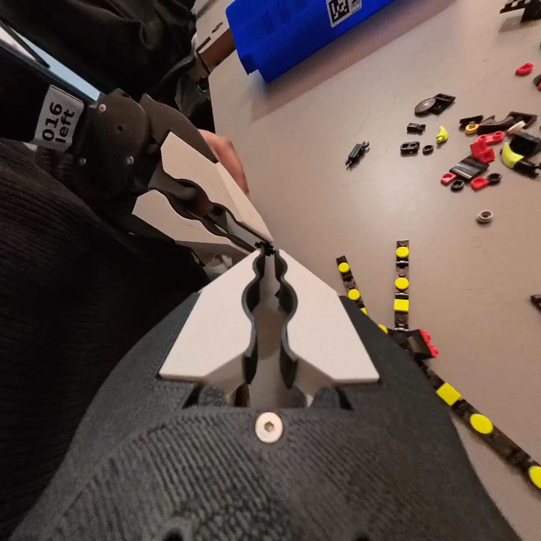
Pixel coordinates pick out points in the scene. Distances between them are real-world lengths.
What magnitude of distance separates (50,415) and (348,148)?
0.320m

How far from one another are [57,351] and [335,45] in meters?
0.476

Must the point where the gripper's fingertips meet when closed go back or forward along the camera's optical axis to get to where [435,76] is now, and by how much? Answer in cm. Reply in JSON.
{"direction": "forward", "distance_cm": 6.5}

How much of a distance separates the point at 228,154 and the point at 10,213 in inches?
6.46

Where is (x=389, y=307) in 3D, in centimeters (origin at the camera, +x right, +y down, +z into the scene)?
(8.4, 2.6, 16.0)

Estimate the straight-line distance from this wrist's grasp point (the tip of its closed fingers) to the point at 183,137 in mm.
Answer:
96

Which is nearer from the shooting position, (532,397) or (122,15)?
(532,397)

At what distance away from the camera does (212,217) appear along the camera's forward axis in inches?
11.24

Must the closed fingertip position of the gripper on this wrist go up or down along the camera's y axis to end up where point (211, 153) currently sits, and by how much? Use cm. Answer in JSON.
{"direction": "up", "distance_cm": 6.3}

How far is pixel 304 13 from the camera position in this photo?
0.302 m

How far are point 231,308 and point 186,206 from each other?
146 mm

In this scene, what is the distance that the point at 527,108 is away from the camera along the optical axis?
0.546ft

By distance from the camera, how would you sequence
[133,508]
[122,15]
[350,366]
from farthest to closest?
[122,15] → [350,366] → [133,508]

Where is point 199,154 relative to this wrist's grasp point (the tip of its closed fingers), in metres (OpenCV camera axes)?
(-0.048, -0.064, 0.000)

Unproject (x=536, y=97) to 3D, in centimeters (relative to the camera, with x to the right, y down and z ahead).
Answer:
(19.6, -12.7, 16.7)

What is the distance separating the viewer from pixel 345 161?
233 millimetres

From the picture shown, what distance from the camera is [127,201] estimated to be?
0.554ft

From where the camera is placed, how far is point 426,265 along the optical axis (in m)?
0.159

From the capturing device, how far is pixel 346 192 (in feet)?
0.711

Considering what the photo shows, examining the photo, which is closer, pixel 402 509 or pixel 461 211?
pixel 402 509

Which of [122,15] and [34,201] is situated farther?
[122,15]

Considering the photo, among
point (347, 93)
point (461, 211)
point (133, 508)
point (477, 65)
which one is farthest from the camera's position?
point (347, 93)

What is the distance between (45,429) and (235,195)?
18.1 centimetres

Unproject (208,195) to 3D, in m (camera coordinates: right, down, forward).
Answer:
(-0.043, -0.051, 0.155)

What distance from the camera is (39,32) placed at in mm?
686

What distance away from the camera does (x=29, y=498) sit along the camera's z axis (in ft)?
0.394

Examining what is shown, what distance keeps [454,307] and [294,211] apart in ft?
0.520
